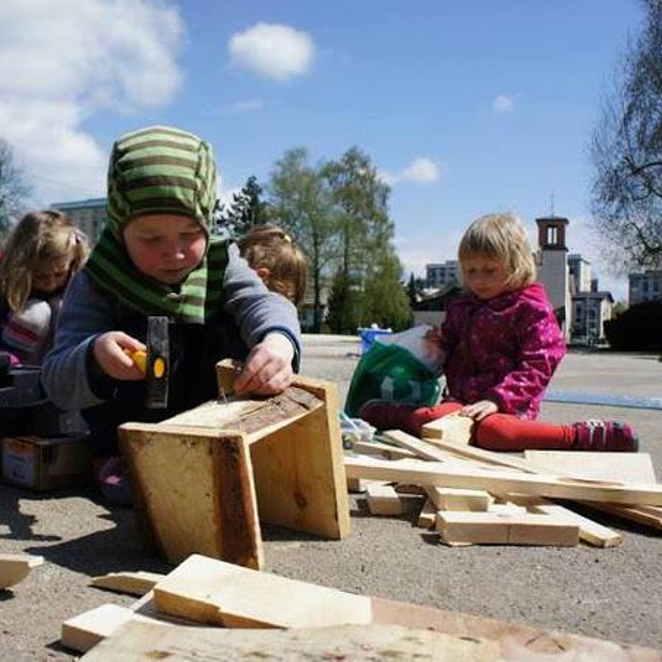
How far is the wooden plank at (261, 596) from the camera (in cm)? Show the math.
Edges: (168, 574), (367, 623)
Physical size ≈ 37.1 cm
Size in pixels = √((367 - 168)² + (623 - 574)²) = 205 px
Focal length ≈ 790 px
Distance from the camera = focal length · physical size / size in pixels = 790 · 37.1 / 205 = 143.0 cm
